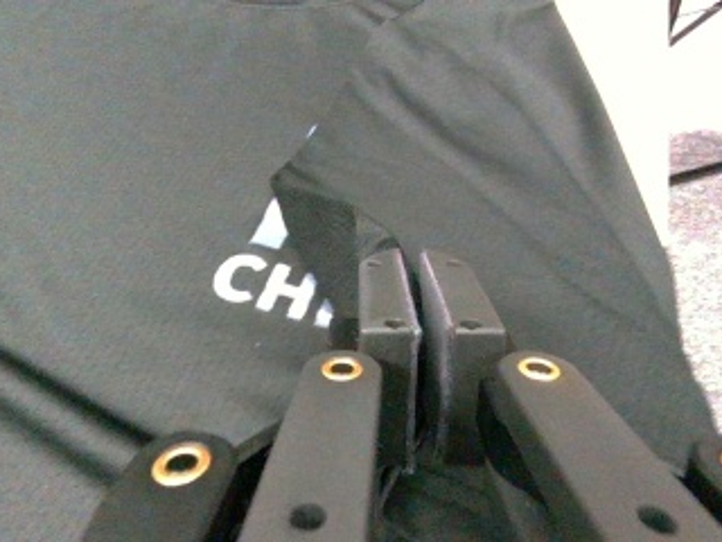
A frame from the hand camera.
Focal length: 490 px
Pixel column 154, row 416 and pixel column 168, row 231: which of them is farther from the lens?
pixel column 168, row 231
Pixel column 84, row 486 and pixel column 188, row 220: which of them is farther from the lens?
pixel column 188, row 220
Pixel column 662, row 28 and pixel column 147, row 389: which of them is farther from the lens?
pixel column 662, row 28
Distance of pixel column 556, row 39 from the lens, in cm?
20.7
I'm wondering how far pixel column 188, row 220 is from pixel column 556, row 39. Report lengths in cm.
16.8
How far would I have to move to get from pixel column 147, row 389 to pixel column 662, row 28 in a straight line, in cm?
24.9
